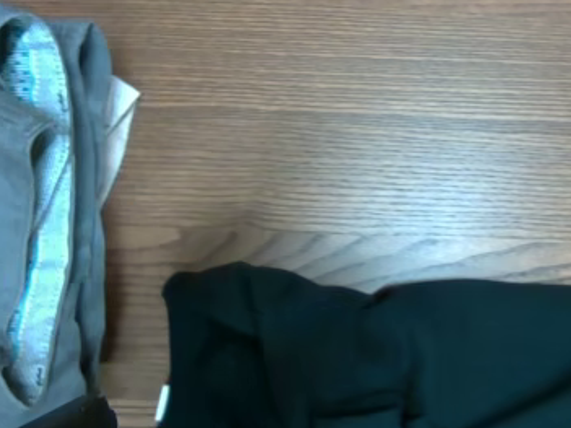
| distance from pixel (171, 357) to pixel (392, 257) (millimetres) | 172 |
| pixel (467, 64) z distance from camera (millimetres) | 388 |
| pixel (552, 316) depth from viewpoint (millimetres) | 366 |
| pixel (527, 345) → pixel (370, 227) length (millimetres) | 147 |
